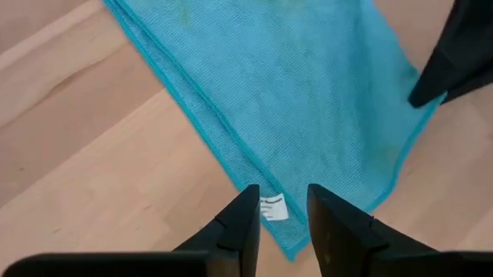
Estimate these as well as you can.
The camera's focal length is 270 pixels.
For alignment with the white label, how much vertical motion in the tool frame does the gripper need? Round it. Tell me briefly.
Around 7 cm down, I think.

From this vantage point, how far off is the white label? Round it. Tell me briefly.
Its depth is about 23 cm.

